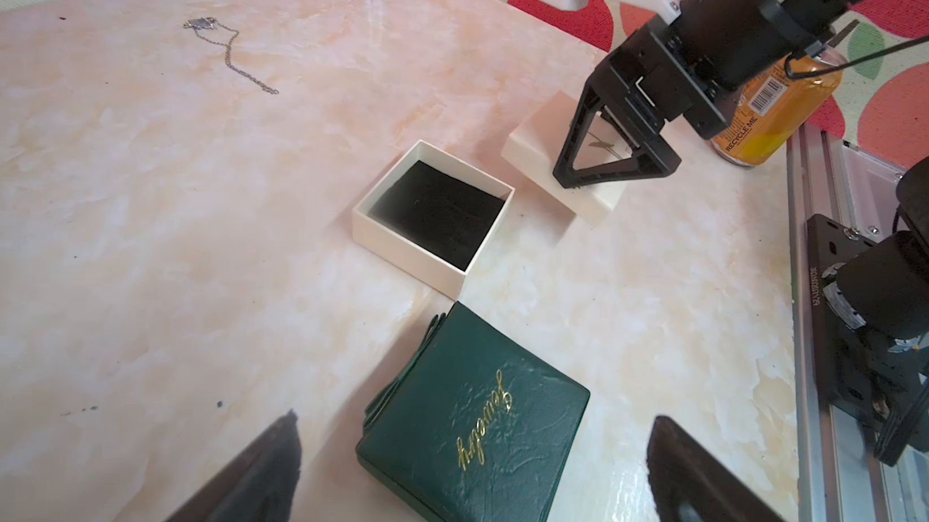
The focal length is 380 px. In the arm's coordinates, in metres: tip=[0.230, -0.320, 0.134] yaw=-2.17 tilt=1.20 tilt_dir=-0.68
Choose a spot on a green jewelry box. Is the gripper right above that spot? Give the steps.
Green jewelry box: at (470, 427)
Going straight down, the gripper lands at: (437, 488)
Offset right in the image ≈ 0.014 m
Offset up in the image ≈ 0.023 m
Image right, in the arm's axes = (cos(yaw), sin(yaw)) = (cos(-2.17), sin(-2.17)) = (-0.564, -0.826)
Image up, in the arm's axes = (-sin(yaw), cos(yaw)) = (0.826, -0.564)
Move = offset right × image right + offset up × image up = 0.014 × (-0.564, -0.826) + 0.023 × (0.826, -0.564) = (0.011, -0.025) m
Goal = tip + move = (0.230, -0.320) + (0.011, -0.025) = (0.241, -0.345) m
Length of the move = √(0.011² + (-0.025)²) = 0.027 m
Lined up (within 0.02 m)? 0.027 ≥ 0.02, so no
